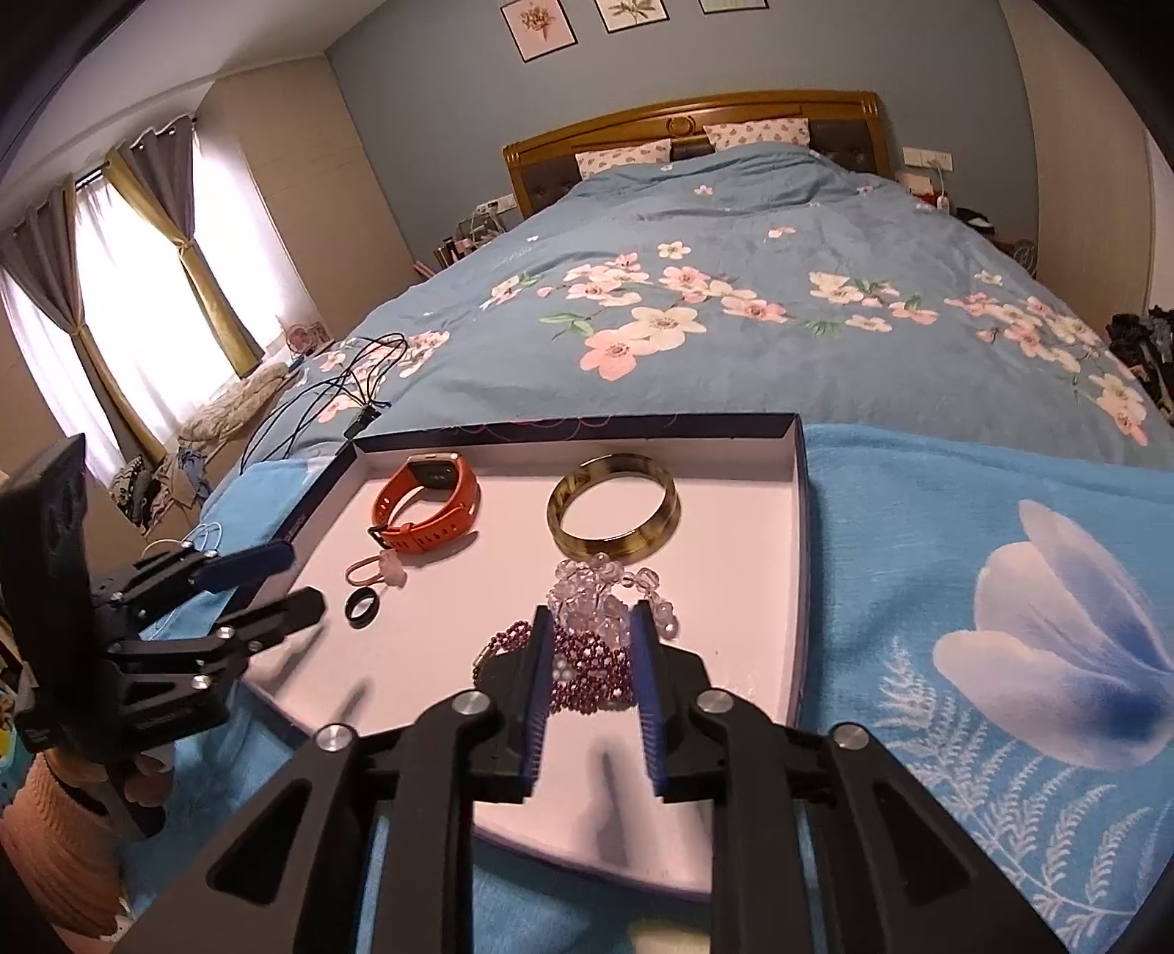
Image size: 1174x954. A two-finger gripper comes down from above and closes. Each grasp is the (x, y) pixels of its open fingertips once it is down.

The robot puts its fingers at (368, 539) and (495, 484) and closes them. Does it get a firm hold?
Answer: Yes

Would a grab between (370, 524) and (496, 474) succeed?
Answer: Yes

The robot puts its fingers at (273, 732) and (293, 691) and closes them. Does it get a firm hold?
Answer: Yes

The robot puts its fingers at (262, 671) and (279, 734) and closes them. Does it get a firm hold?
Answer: No

